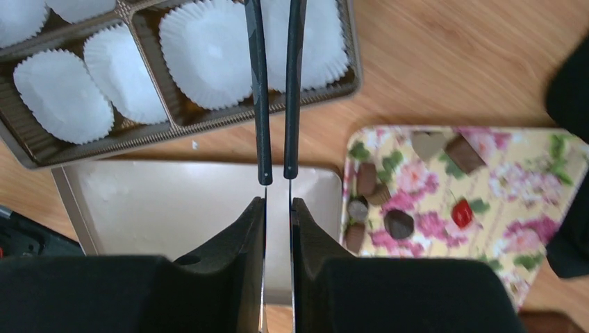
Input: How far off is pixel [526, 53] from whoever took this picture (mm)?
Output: 245 millimetres
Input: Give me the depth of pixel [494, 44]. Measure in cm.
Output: 24 centimetres
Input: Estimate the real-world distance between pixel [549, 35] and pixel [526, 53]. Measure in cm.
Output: 2 centimetres
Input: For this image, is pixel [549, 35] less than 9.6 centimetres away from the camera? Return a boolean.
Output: false
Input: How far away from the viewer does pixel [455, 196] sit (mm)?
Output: 304 millimetres
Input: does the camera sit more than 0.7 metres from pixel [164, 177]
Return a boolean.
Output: false
